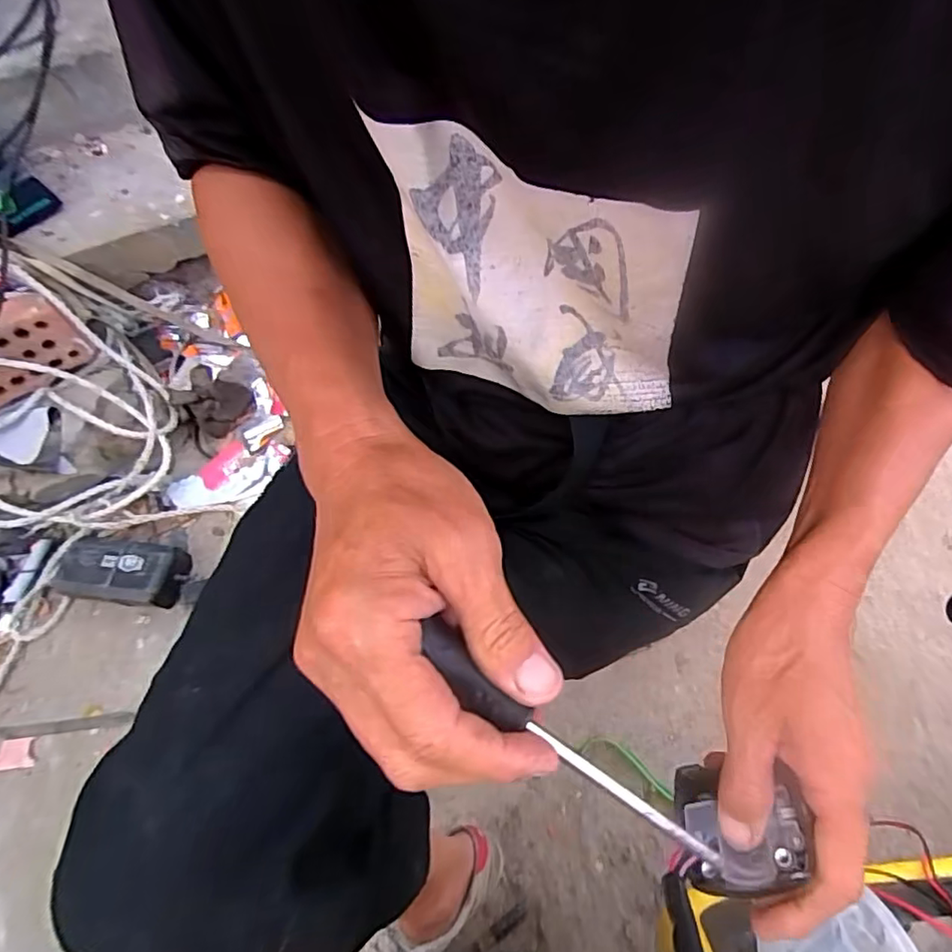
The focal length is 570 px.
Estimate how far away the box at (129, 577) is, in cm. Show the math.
Opposite edges: (57, 564), (187, 579)
Physical span: about 21.4 cm
Span in the image = sqrt((187 - 57)^2 + (579 - 564)^2) = 131 px
Depth = focal length * physical span / span in the image = 570 * 21.4 / 131 = 93.1 cm
